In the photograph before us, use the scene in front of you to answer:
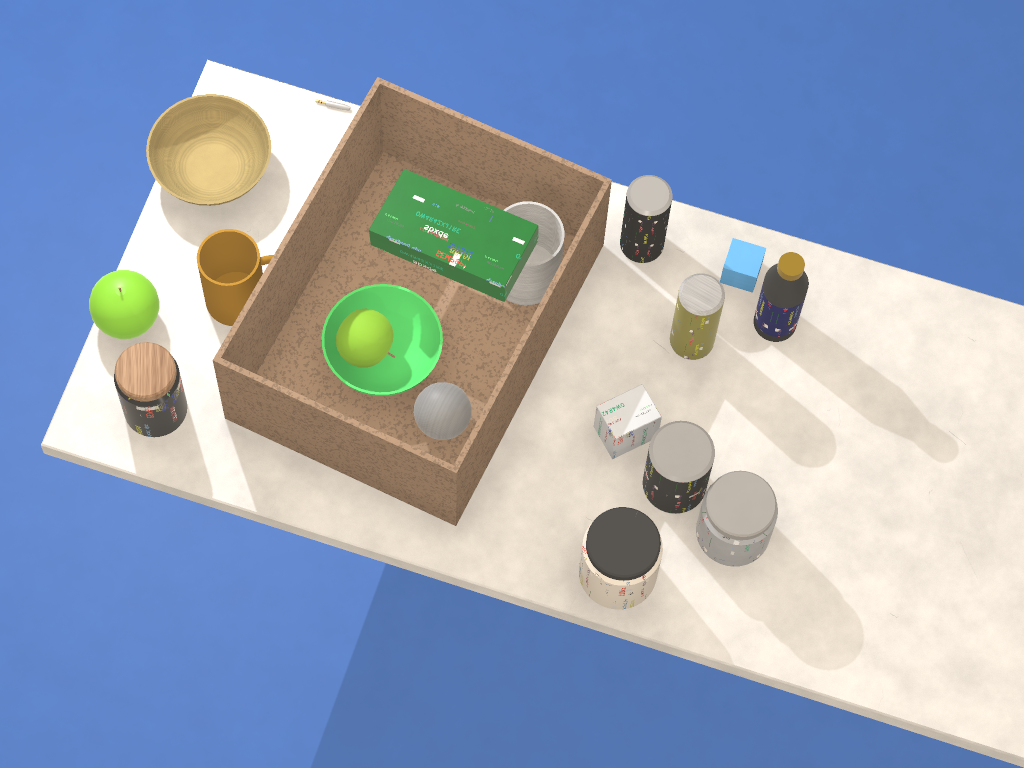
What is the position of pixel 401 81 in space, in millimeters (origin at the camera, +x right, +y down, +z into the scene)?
(-175, -478, 4045)

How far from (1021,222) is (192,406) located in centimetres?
155.1

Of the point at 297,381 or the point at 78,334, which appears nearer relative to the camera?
the point at 297,381

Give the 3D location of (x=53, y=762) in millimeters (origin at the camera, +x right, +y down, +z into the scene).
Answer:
(-645, 533, 3605)

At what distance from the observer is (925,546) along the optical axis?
293.8 cm

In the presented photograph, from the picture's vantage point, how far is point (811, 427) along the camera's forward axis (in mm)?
2993

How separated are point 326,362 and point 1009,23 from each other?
1601 mm

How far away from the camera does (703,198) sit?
156.56 inches

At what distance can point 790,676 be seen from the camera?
2874 mm

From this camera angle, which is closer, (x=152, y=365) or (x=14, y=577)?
(x=152, y=365)

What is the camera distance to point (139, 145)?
399.0 cm

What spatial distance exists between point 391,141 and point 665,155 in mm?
1001

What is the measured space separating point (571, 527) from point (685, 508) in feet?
0.434

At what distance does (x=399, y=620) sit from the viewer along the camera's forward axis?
12.133 ft

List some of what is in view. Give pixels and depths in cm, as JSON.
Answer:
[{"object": "box", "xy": [454, 235], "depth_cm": 291.7}, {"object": "bottle", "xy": [781, 298], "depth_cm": 292.9}]

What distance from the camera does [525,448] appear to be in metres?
2.974

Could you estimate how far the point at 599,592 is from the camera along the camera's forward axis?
9.381 ft

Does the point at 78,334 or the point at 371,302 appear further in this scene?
the point at 78,334
